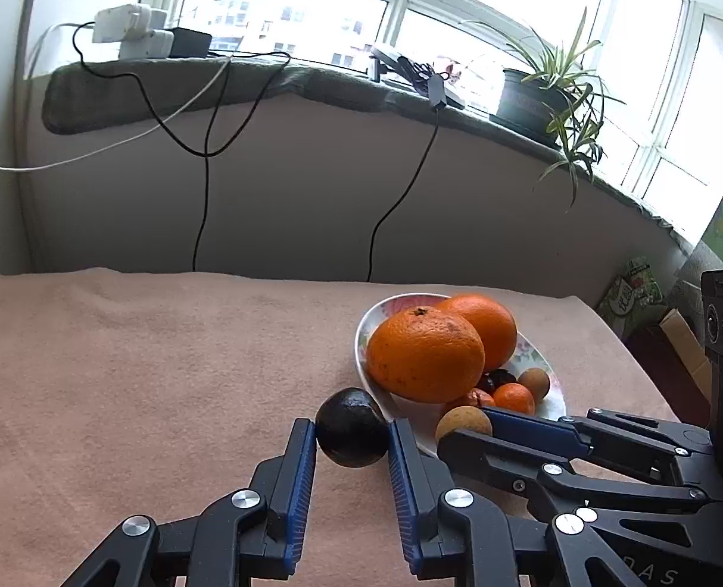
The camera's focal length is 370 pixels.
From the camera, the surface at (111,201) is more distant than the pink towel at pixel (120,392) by 7 inches.
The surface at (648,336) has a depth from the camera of 27 inches.
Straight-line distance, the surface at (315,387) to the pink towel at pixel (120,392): 5 inches.
